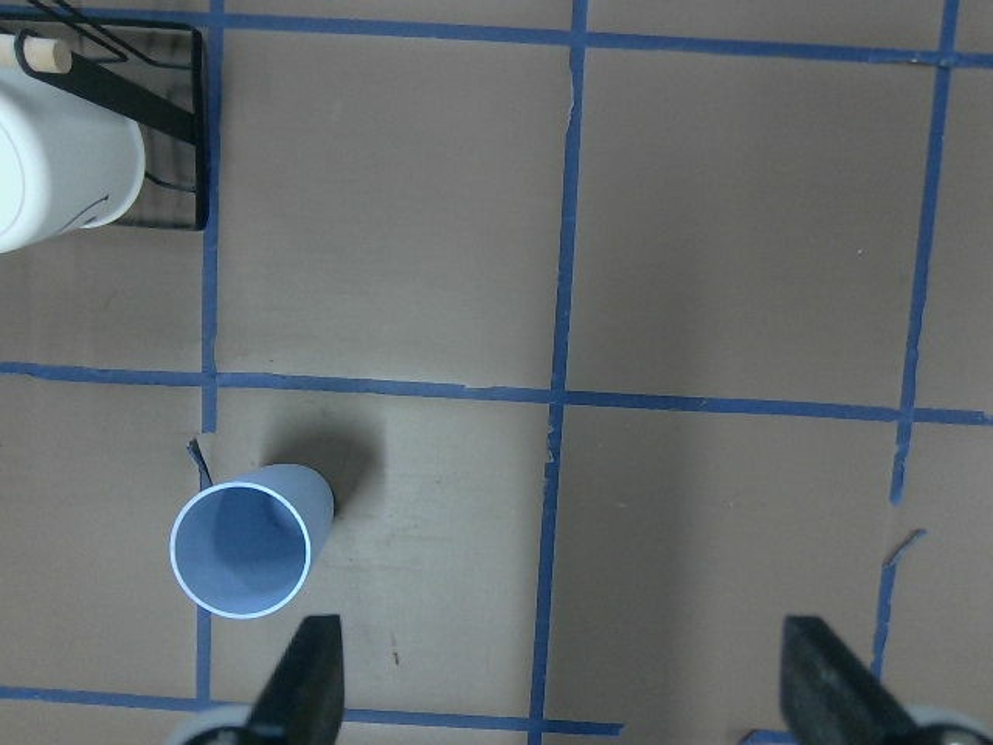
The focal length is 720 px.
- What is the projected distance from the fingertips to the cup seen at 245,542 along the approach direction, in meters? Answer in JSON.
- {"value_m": 0.303}
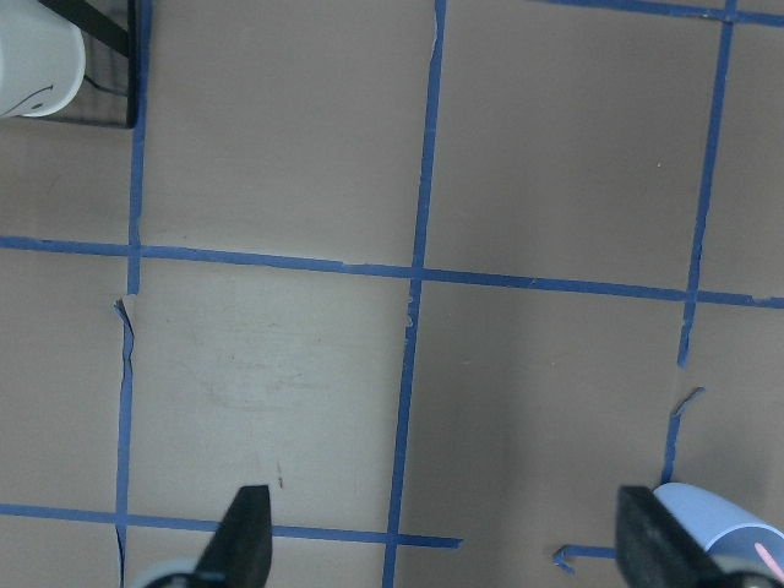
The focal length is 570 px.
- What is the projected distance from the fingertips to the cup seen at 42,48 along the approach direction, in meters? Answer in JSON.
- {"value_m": 0.218}
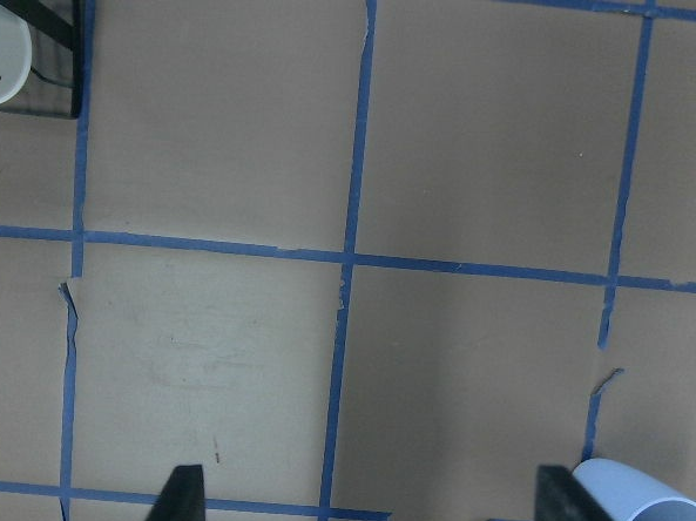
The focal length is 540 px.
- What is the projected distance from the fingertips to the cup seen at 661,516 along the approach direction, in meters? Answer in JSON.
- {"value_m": 0.282}
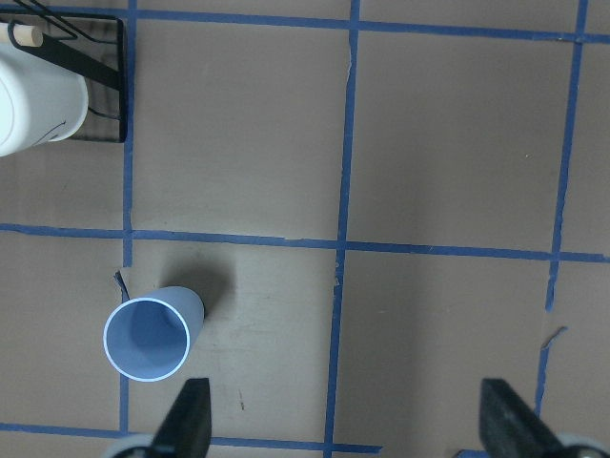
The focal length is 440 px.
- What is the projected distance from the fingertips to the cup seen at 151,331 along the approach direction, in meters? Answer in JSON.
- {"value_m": 0.308}
